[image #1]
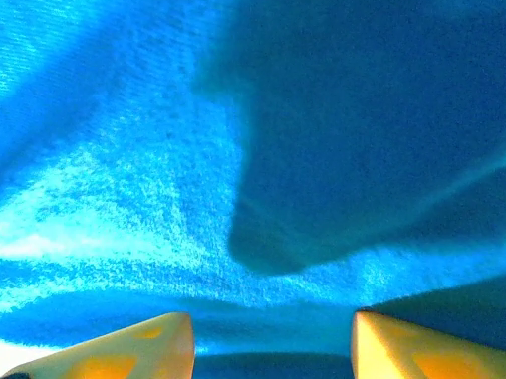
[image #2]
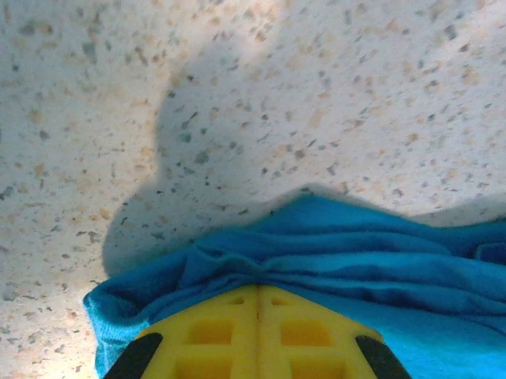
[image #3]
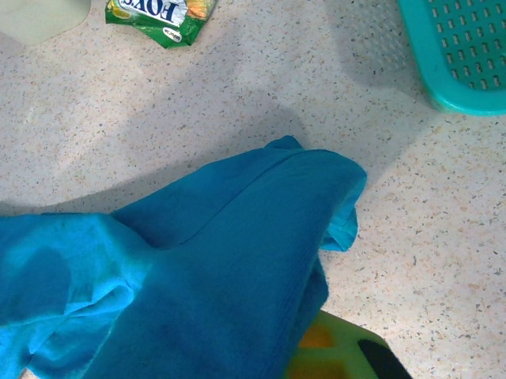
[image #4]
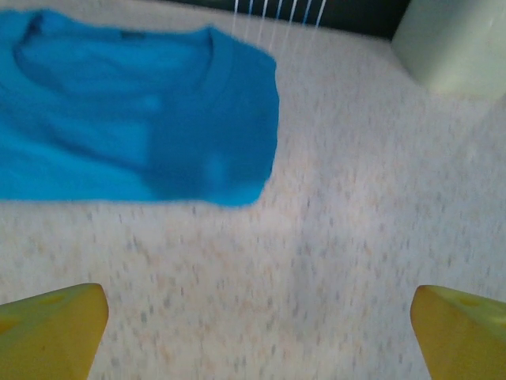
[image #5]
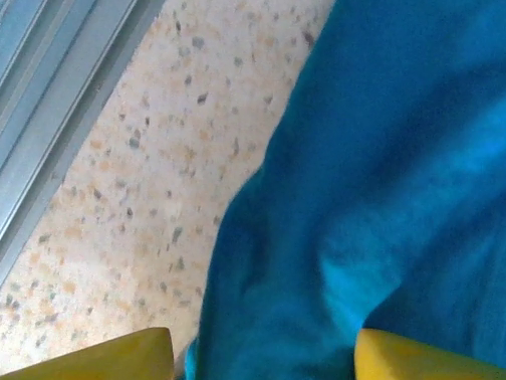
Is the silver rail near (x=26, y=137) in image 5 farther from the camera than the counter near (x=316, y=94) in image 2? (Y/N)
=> Y.
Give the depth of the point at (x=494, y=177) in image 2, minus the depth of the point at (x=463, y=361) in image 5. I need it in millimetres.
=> 48mm.
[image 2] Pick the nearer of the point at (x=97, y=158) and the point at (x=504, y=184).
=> The point at (x=97, y=158).
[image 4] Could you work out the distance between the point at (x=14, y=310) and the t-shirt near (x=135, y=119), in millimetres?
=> Approximately 162mm.
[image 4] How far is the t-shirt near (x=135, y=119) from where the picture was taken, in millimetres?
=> Approximately 213mm.
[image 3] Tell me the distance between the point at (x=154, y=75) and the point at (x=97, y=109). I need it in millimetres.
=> Approximately 82mm.
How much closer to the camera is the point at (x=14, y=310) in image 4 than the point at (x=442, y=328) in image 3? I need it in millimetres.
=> 168mm.
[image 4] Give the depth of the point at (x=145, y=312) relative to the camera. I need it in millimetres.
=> Approximately 150mm.
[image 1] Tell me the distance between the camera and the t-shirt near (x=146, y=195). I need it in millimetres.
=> Approximately 80mm.
